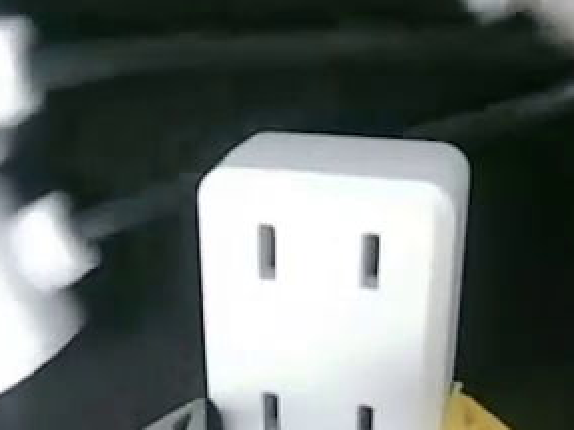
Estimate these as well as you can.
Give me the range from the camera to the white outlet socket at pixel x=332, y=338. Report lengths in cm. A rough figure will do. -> 11 cm.
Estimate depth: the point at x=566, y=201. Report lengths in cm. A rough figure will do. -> 12 cm.
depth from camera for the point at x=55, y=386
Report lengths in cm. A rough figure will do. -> 14 cm.
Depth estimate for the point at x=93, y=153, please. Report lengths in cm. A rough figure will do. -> 13 cm.
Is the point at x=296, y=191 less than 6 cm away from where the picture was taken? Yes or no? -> No.
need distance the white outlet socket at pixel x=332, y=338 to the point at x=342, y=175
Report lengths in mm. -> 20 mm.
